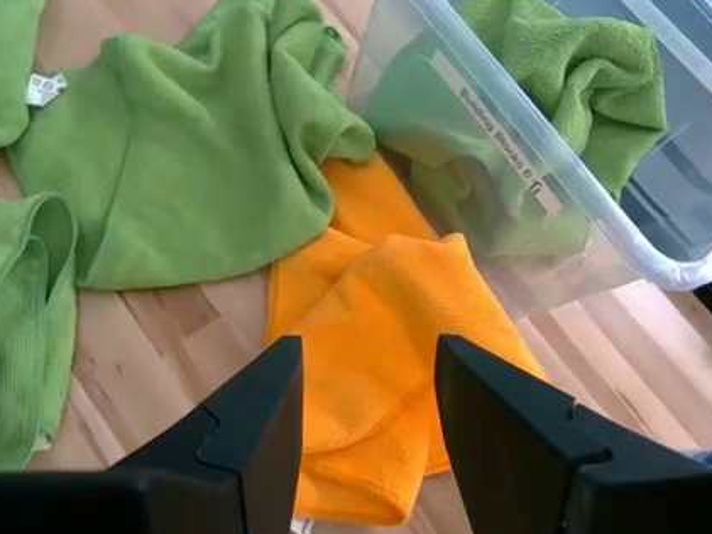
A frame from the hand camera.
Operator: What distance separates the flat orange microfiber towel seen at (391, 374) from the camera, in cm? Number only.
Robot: 33.3
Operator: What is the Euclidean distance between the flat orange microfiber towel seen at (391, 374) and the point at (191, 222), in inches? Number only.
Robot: 6.2
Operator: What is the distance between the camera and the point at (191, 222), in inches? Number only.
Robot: 13.6
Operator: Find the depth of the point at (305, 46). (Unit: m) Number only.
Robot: 0.382
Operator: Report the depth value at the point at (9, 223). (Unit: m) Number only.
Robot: 0.287
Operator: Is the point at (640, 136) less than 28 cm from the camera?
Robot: no
